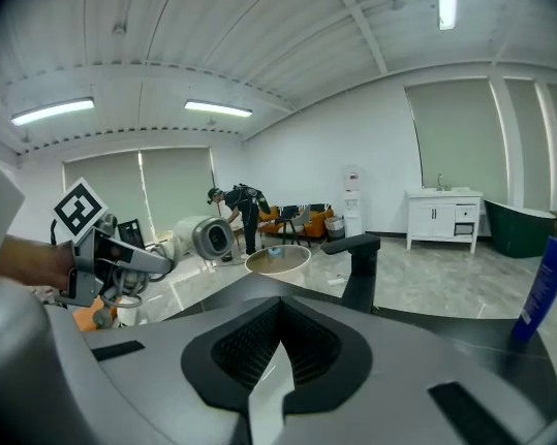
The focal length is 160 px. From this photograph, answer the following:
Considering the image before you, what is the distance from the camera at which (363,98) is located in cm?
199.7

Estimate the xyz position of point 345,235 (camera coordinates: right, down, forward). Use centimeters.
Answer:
(116.5, 23.8, 257.1)

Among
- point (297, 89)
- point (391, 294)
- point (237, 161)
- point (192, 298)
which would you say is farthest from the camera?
point (237, 161)

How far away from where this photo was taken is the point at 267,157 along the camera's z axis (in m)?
3.72

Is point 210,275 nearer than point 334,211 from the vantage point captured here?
Yes

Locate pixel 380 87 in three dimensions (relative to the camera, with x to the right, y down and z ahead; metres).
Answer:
(1.644, -2.203, 1.748)

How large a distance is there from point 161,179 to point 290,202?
2973 millimetres

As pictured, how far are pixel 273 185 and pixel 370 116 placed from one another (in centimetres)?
254.5

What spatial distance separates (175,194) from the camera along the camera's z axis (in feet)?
10.40

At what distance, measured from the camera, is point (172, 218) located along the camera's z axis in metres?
3.17

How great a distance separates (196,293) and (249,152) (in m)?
3.69

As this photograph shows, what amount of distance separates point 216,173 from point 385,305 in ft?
13.43

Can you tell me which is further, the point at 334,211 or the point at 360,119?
the point at 334,211

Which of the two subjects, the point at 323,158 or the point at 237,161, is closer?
the point at 323,158

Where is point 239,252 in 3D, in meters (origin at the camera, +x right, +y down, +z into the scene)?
(-0.738, 0.564, 2.870)

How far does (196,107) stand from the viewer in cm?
180.4

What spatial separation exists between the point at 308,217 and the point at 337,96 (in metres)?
2.31

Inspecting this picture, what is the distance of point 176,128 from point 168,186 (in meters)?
1.29

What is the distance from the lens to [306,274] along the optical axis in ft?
4.13

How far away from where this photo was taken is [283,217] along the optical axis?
3.48 metres

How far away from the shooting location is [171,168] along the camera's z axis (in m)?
3.04

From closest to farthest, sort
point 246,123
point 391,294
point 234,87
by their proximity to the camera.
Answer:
point 391,294
point 234,87
point 246,123

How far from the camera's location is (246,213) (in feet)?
8.01
